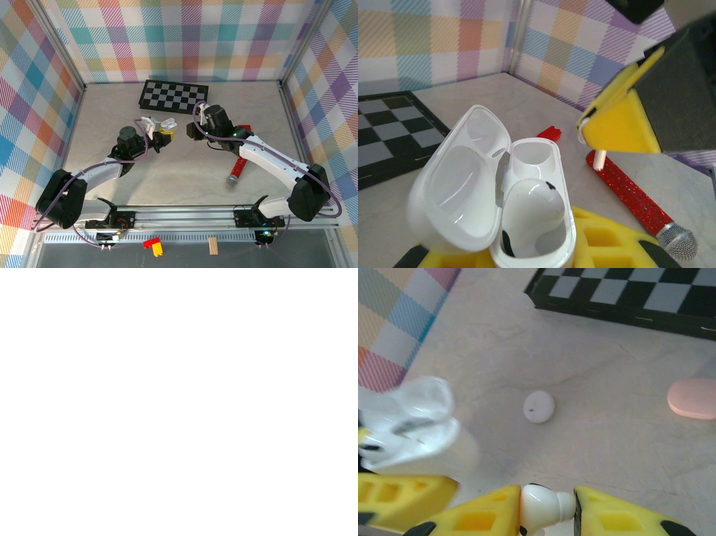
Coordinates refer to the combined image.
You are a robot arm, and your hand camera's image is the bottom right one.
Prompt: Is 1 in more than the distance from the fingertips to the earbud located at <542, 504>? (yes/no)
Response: yes

